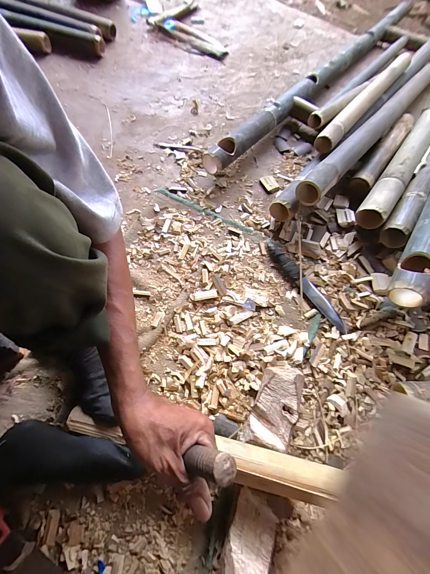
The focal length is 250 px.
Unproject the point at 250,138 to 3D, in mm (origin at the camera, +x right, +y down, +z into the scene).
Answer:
(101, -425, 716)

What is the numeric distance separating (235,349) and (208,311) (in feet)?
0.343

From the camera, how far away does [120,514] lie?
1.370 ft

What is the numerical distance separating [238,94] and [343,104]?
37.2 centimetres

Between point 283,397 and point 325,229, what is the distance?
45.0 centimetres

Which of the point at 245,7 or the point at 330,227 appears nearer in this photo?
the point at 330,227

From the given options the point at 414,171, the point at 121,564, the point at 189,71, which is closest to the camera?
the point at 121,564

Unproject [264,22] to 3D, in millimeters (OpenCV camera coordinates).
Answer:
(210, -1132, 1070)

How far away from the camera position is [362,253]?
0.633 m

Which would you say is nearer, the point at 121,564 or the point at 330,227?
the point at 121,564

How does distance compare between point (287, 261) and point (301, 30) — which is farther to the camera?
point (301, 30)

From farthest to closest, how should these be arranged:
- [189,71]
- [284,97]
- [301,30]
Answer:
[301,30] → [189,71] → [284,97]

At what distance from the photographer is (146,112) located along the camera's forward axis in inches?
33.43

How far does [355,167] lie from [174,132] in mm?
572

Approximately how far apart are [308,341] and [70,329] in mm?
456

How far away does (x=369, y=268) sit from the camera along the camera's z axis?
0.618 m

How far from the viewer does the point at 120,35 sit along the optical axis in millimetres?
977

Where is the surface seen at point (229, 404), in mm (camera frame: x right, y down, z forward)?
(27, 228, 487)

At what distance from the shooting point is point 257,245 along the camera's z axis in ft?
2.102

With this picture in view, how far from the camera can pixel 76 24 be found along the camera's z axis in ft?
3.067

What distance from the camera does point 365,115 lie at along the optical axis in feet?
2.491

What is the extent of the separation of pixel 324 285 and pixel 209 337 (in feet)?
0.999

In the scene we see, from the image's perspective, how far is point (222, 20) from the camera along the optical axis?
109.7 cm
